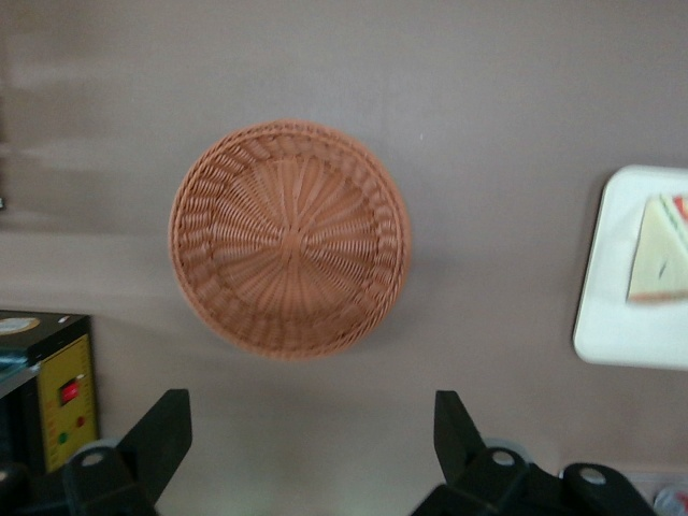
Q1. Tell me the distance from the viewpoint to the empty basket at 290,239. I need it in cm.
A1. approx. 54 cm

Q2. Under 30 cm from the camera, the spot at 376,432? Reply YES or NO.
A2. NO

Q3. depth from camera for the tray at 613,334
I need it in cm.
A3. approx. 58 cm

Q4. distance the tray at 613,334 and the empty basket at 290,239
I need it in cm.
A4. approx. 47 cm

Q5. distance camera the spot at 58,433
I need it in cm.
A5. approx. 52 cm

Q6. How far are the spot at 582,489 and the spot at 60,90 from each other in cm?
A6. approx. 65 cm

